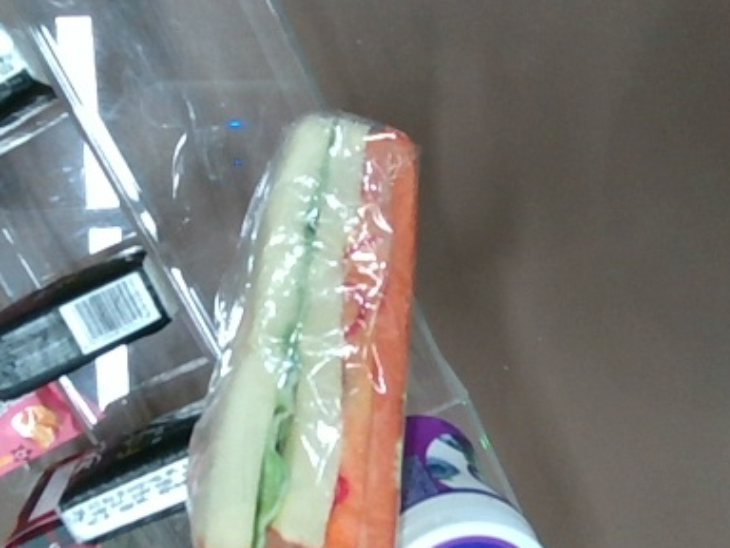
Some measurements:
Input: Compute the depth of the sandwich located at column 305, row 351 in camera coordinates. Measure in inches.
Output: 7.6 inches
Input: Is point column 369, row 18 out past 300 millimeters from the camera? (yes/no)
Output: Yes
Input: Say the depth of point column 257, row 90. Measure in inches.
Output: 15.3 inches
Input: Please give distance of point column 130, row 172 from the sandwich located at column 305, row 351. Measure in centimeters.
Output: 24.0 centimeters
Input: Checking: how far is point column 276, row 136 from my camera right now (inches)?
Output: 15.6 inches
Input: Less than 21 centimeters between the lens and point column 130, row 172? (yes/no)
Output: No
